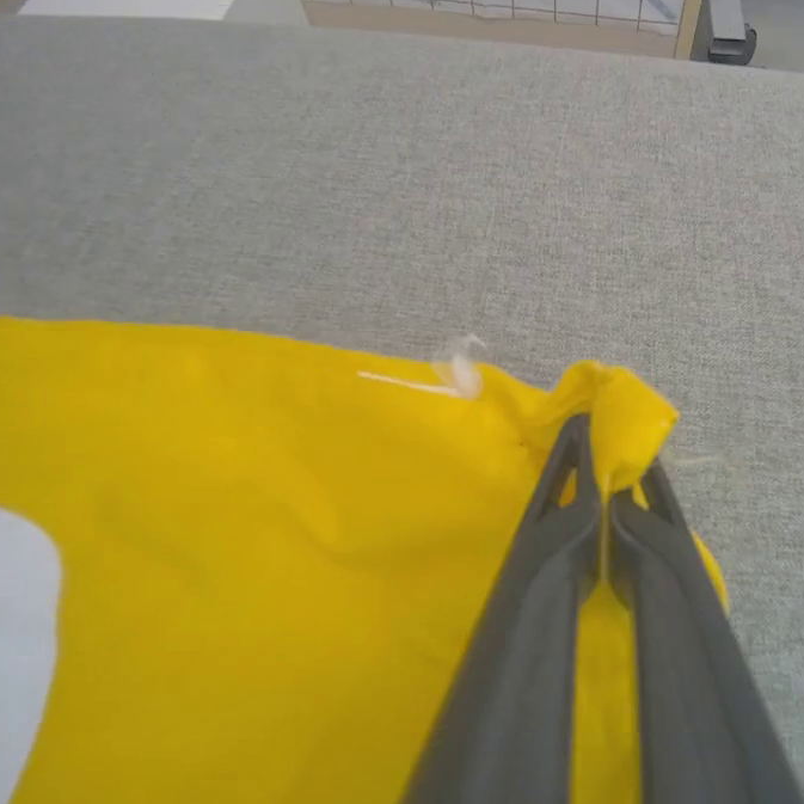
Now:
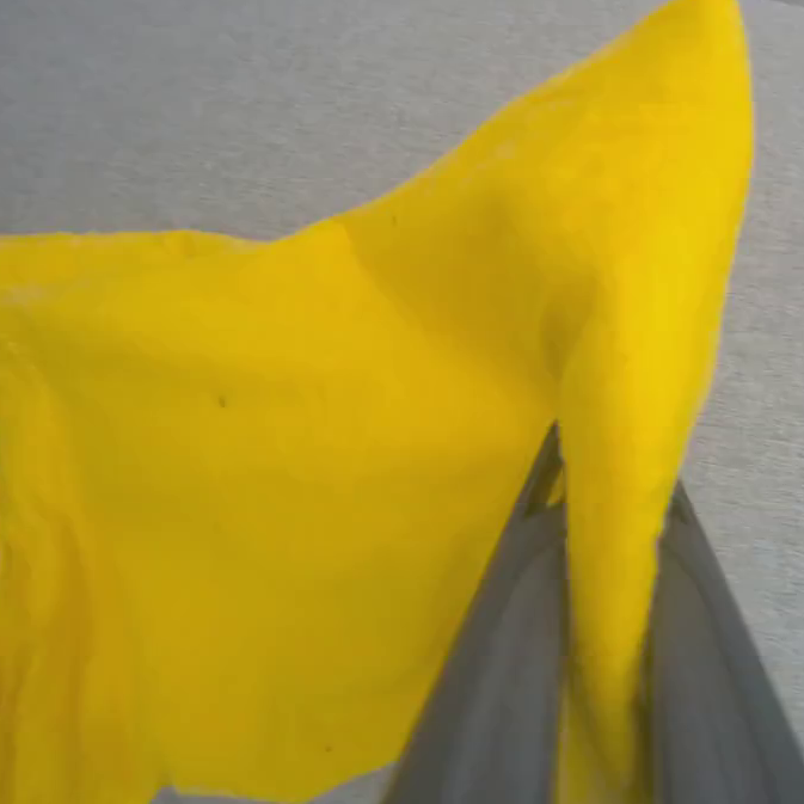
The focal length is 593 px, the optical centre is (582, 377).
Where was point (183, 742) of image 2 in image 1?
out of view
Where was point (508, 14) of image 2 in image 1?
[435, 153]
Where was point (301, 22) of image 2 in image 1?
[145, 198]
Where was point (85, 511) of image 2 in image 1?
out of view
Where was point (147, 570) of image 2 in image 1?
out of view
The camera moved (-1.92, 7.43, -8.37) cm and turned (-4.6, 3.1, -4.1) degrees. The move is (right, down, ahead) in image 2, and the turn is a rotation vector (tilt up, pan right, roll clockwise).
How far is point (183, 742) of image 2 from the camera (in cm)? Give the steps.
Match in image 1: out of view, so can't triangulate
Depth ~ 14.3 cm
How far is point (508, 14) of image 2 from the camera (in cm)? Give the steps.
Match in image 1: (435, 153)
Lens distortion: small
With the camera's turn undone = (435, 153) rotated by (4.6, -3.1, 4.1) degrees = (414, 81)
Shift in x = 414 - 508 = -94 px
Pixels from centre = 414 - 582 = -168 px
Depth = (focal length * move right - pixels from centre * move ahead) / shift = (593 * (-1.92) - (-168) * (-8.37)) / (-94) = (-1138.56 - 1406.16) / (-94) = -2544.72 / (-94) = 27.1 cm
